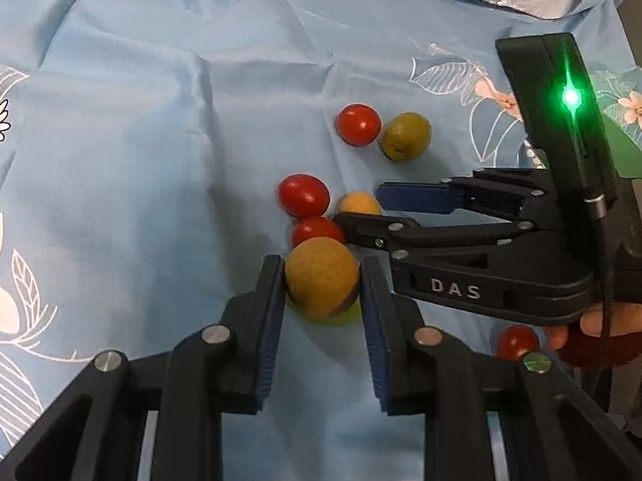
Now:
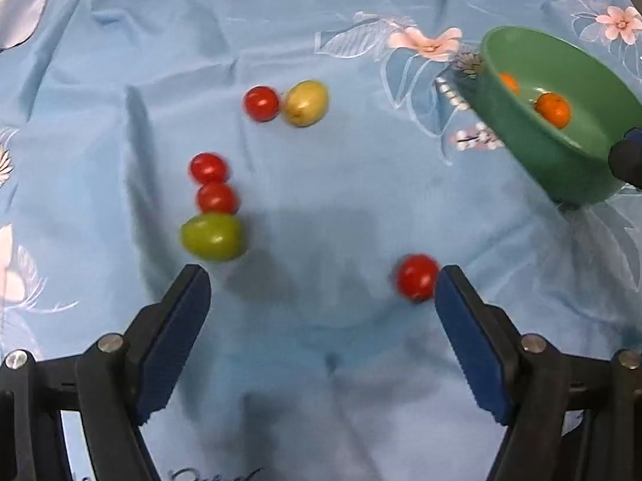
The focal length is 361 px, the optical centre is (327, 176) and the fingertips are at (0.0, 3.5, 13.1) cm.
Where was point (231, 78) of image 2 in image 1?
[320, 84]
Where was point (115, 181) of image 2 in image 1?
[171, 183]
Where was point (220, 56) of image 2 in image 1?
[312, 54]
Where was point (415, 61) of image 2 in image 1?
[504, 117]
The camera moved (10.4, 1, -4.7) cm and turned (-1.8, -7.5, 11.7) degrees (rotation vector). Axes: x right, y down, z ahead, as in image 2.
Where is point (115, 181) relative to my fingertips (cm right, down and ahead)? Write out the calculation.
Same point in image 1: (171, 183)
Lens distortion: too large to triangulate
Depth by eye: about 22.8 cm
Right of the camera: about -15.2 cm
Down from the camera: about 0.4 cm
Offset = (right, down, depth) - fingertips = (-15.2, 0.4, 22.8) - (0.0, 3.5, 13.1) = (-15.2, -3.1, 9.7) cm
Is that point where the fingertips would close? no
